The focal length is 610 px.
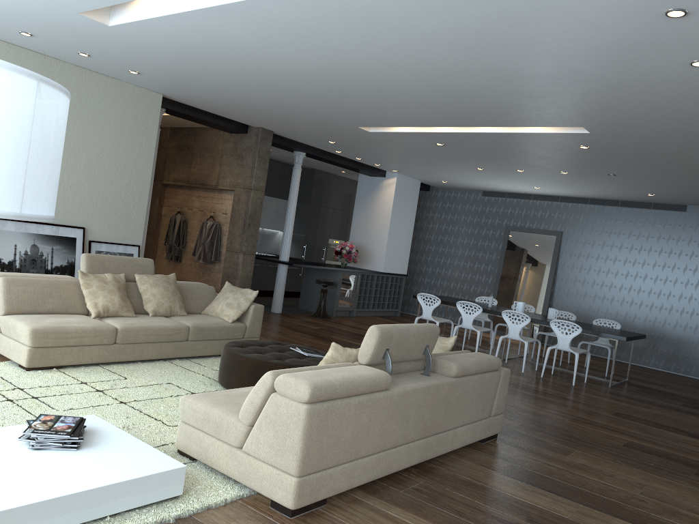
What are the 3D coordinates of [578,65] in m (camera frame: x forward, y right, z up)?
(4.54, 1.72, 1.47)

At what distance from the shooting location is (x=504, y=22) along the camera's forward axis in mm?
3939

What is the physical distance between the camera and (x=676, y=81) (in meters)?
4.56

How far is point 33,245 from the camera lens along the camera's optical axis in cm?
686

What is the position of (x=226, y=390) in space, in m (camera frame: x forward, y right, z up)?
(3.85, -0.78, -0.82)

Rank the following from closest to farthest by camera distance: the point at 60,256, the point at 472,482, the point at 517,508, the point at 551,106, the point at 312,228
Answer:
the point at 517,508
the point at 472,482
the point at 551,106
the point at 60,256
the point at 312,228

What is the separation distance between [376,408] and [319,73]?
3550 mm

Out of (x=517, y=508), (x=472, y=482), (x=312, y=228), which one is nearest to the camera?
(x=517, y=508)

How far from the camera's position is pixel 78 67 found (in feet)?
23.1

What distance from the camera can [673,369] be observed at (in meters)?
10.7

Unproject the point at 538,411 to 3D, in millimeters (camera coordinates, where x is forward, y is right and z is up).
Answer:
(6224, 1941, -1541)

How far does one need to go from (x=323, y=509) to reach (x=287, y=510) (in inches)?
9.2

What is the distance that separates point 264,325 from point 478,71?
5.38m

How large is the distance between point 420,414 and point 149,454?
66.5 inches

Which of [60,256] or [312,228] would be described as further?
[312,228]

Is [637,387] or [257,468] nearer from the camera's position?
[257,468]

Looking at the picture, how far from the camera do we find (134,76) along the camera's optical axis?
7.16 m

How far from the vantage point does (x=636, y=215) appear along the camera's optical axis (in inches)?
444

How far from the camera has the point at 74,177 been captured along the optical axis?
7188 mm

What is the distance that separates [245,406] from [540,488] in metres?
2.10

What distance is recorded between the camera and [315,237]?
14113mm

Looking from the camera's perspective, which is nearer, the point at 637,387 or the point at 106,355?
the point at 106,355

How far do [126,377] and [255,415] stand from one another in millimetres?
2331
